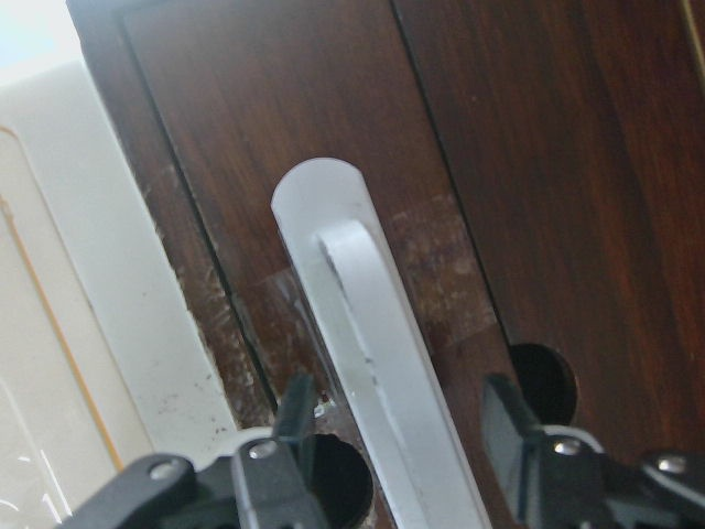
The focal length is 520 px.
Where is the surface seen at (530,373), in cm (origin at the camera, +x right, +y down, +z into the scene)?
(5.9, 3.9, 18.1)

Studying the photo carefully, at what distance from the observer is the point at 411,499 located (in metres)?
0.164

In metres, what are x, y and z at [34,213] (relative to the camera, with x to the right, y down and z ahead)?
(-0.100, -0.015, 0.157)

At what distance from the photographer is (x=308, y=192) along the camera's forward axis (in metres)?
0.160

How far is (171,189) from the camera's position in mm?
158

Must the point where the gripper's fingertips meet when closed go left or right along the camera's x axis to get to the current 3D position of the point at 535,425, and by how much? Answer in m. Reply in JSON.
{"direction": "right", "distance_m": 0.028}

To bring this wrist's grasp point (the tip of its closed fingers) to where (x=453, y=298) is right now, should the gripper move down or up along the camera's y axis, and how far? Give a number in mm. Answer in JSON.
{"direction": "up", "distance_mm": 27}

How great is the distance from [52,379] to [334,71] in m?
0.131

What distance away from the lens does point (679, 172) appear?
0.181 meters

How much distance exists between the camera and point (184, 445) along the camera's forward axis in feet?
0.554

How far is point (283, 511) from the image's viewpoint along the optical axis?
0.080m

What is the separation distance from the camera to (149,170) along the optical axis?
156 millimetres

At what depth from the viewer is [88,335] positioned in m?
0.162

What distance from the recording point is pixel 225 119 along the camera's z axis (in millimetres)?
158

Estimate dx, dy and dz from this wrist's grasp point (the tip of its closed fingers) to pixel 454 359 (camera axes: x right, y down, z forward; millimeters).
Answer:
(20, -6, 16)

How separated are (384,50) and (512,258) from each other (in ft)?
0.264

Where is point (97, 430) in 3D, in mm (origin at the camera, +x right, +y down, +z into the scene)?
(-84, 54, 164)

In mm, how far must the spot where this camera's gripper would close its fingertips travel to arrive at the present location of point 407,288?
33

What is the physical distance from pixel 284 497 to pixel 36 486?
12.6 centimetres

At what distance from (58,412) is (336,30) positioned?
149mm

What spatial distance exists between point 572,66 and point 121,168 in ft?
0.493

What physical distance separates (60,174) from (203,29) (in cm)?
6.2
